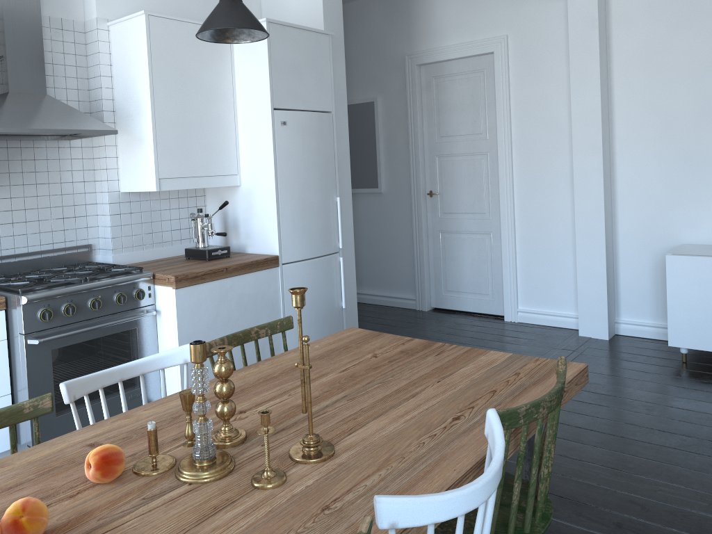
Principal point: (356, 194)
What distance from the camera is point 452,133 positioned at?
567cm

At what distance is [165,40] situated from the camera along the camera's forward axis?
3630 millimetres

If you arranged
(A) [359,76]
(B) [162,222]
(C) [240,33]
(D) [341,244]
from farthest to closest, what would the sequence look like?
(A) [359,76]
(D) [341,244]
(B) [162,222]
(C) [240,33]

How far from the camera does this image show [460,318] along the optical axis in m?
5.53

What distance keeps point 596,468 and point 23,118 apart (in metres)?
3.21

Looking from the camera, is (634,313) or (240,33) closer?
(240,33)

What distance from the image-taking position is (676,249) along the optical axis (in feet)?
22.0

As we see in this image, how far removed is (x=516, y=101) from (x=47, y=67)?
3.57 metres

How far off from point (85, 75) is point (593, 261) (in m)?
3.83

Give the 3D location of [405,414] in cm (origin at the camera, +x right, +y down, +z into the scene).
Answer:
(14, 62, 172)

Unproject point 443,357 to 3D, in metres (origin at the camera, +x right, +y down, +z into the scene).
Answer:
(0.31, 0.59, 2.21)

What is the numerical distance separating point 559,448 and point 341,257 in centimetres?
190

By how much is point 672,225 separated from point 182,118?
3560mm

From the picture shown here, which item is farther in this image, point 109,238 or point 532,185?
point 532,185

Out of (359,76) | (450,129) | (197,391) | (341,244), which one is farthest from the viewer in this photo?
(359,76)

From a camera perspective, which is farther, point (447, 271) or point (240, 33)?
point (447, 271)

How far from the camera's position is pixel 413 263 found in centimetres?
597

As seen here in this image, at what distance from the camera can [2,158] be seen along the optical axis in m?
3.40

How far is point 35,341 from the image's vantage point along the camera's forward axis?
9.36ft

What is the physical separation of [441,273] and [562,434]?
277 cm

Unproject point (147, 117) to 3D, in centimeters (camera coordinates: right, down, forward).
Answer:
(-121, -45, 357)

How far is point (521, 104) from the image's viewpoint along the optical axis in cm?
519

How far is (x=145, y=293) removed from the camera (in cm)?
336
